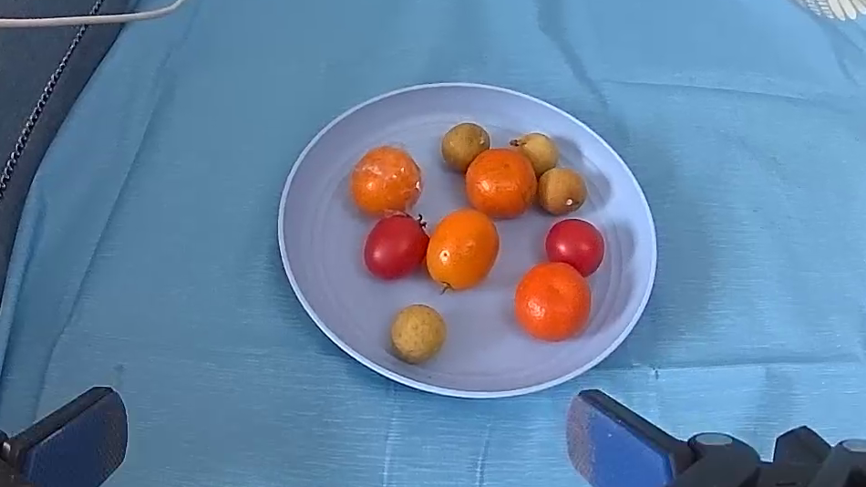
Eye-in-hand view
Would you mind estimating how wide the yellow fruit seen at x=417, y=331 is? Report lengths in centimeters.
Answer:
2.7 cm
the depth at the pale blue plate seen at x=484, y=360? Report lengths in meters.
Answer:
0.309 m
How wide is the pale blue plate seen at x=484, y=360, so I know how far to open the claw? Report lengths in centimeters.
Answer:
19.1 cm
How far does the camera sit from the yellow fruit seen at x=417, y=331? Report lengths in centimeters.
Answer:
30.1 cm
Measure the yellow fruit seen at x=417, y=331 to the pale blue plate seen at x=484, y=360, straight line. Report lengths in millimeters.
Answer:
37 mm
